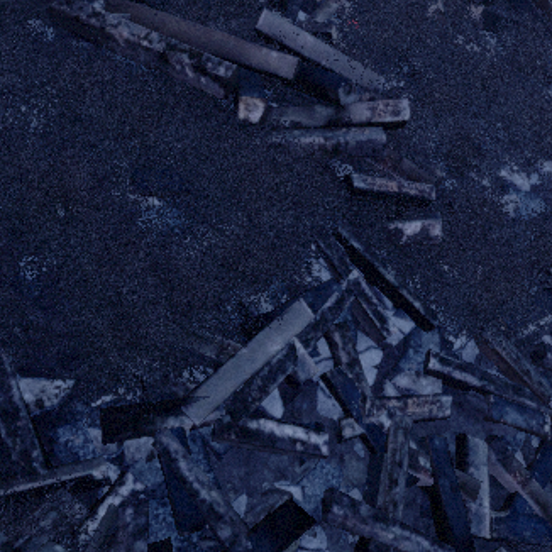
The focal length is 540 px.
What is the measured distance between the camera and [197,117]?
4805 millimetres

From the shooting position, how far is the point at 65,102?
4.63 m

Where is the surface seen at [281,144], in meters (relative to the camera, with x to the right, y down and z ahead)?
(0.05, -1.17, 5.01)

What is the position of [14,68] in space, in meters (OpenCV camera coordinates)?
(-2.12, -1.66, 4.46)

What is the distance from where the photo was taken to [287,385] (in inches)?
176

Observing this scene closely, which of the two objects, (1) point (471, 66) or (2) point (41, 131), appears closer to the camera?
(2) point (41, 131)

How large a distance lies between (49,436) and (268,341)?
1749 mm

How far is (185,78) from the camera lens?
194 inches

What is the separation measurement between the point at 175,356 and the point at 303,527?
5.12 feet

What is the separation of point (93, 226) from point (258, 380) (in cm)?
169

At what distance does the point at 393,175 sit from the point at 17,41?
145 inches

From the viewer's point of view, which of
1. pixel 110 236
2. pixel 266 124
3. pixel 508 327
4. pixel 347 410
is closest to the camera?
pixel 110 236

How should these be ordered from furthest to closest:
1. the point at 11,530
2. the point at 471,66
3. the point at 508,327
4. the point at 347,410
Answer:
the point at 471,66 > the point at 508,327 > the point at 347,410 > the point at 11,530

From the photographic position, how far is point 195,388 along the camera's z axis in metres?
3.94

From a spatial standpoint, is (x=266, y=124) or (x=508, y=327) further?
(x=508, y=327)

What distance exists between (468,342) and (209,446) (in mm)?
2821

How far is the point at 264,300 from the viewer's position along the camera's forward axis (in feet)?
13.8

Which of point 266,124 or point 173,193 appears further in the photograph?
point 266,124

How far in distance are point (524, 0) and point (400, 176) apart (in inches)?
170

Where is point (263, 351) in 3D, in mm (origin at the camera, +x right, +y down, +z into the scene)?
(-106, 613, 4278)

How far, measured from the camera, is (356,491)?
166 inches

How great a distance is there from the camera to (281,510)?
12.4ft

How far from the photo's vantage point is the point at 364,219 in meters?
5.44
